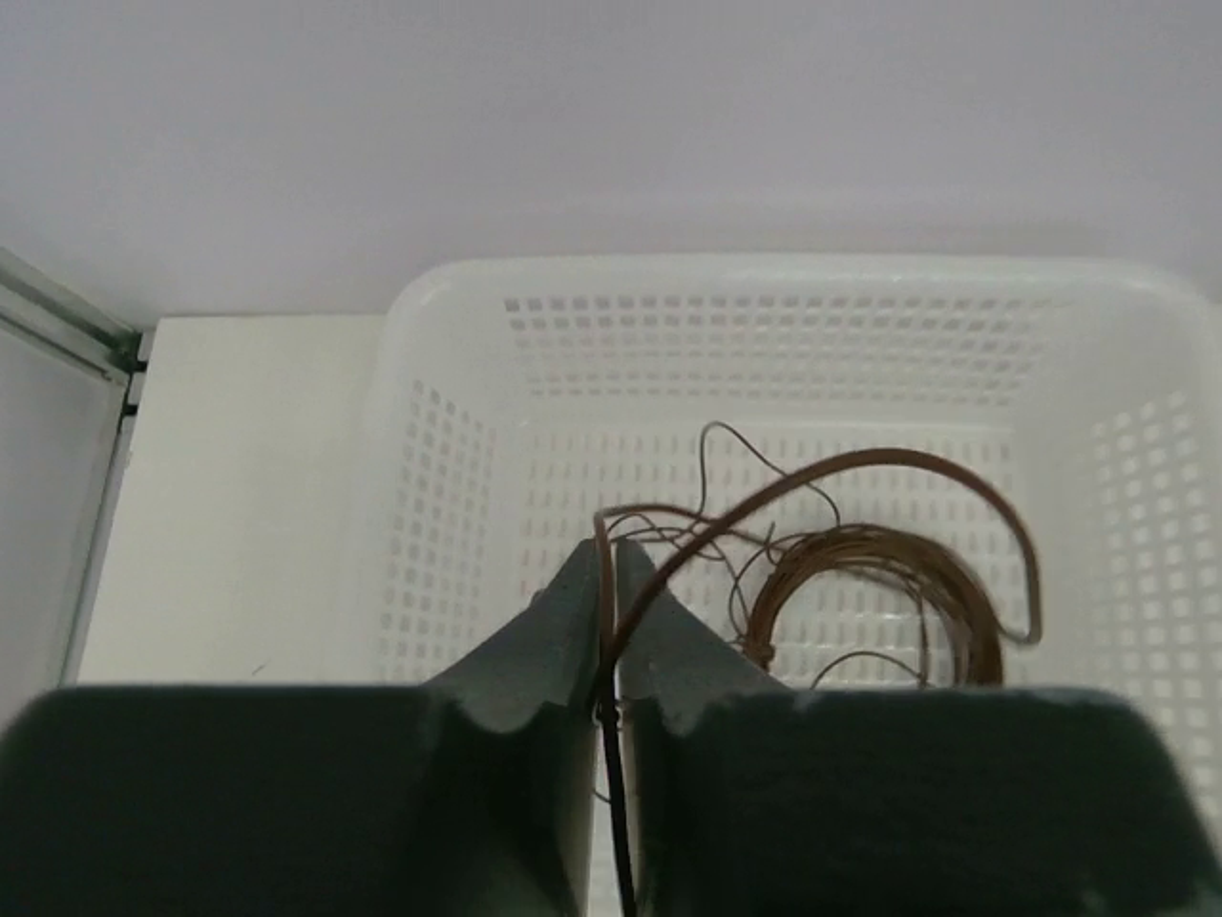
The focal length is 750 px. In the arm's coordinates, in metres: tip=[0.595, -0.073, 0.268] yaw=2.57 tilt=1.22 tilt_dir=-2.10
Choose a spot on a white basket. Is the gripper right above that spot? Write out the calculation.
White basket: pixel (545, 392)
Spot straight below the gripper: (663, 659)
Offset right in the image ~ -0.060 m
Offset up in the image ~ 0.137 m
Image right, in the arm's axes = (cos(yaw), sin(yaw)) = (cos(2.57), sin(2.57)) = (-0.841, 0.541)
Image up, in the arm's axes = (-sin(yaw), cos(yaw)) = (-0.541, -0.841)
Move = offset right * image right + offset up * image up = -0.060 * (-0.841, 0.541) + 0.137 * (-0.541, -0.841) = (-0.024, -0.148) m
Target = tip + move = (0.595, -0.073) + (-0.024, -0.148) = (0.571, -0.221) m
Length of the move = sqrt((-0.024)**2 + (-0.148)**2) = 0.150 m
Lined up (within 0.02 m)? 0.150 >= 0.02, so no
